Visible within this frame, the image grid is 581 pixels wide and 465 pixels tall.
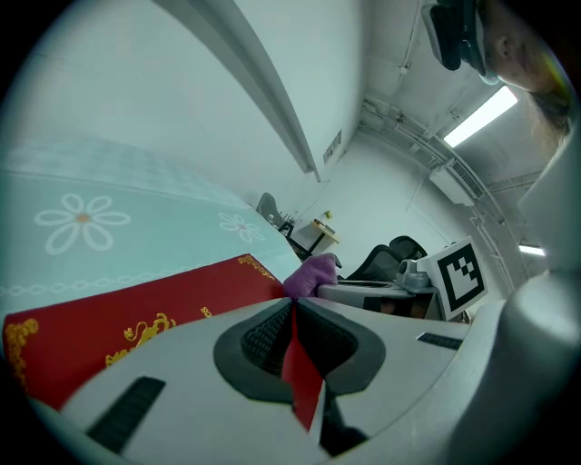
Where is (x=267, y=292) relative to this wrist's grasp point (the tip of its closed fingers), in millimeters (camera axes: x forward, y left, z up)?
(52, 37, -25)

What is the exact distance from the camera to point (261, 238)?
1.376 ft

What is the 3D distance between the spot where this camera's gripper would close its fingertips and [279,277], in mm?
196

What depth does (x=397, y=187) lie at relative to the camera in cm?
226.4

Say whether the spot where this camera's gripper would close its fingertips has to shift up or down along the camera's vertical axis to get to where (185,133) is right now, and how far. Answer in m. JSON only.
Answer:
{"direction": "up", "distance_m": 0.555}

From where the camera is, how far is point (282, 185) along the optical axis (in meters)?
1.795

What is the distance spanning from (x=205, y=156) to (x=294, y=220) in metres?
2.167

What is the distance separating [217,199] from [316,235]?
95.54 inches

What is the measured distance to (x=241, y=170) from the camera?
1041 mm

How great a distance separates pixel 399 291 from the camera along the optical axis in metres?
0.113

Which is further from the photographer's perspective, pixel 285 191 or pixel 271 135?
pixel 285 191

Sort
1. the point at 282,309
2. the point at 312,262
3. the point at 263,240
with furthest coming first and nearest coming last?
the point at 263,240 > the point at 312,262 > the point at 282,309

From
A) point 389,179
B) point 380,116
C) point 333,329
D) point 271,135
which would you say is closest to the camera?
point 333,329

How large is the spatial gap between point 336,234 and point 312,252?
0.592 m

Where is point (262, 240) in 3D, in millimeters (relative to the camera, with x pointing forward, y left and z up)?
(412, 84, -29)

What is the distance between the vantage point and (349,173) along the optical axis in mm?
2524

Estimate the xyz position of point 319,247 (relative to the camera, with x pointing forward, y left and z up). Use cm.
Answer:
(273.5, -58.2, -34.3)

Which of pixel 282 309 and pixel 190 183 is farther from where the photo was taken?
pixel 190 183

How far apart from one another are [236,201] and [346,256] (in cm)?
250.9

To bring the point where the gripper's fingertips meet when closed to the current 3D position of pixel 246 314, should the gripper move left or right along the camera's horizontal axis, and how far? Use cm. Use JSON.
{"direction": "left", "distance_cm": 3.5}

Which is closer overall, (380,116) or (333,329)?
(333,329)

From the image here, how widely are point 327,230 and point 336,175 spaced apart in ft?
3.792

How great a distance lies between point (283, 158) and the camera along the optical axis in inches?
55.66

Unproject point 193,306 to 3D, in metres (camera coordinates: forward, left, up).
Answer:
(0.091, 0.080, -0.063)

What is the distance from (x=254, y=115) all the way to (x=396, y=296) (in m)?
1.151

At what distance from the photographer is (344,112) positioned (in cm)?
144.3

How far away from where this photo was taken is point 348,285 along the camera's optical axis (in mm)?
145
